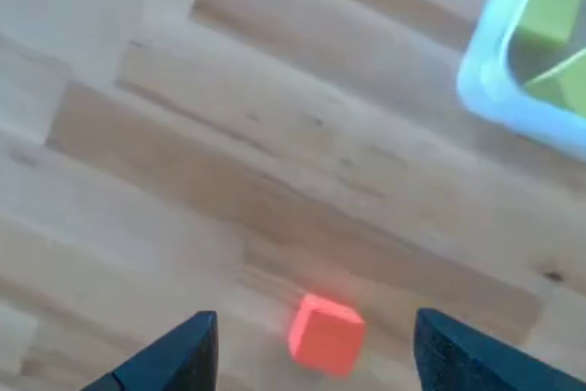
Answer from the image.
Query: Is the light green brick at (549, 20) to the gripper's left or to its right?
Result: Confirmed: right.
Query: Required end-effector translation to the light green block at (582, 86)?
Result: Roughly 0.140 m right, 0.047 m up and 0.151 m forward.
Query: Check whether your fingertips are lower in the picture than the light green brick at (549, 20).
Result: Yes.
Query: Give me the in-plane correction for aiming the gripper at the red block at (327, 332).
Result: Slide 0.016 m right and 0.069 m down.
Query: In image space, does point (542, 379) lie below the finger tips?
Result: Yes.
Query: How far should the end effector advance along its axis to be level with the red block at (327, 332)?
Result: Close to 0.115 m.
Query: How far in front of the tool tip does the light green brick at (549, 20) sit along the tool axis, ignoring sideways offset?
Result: Looks like 0.170 m.
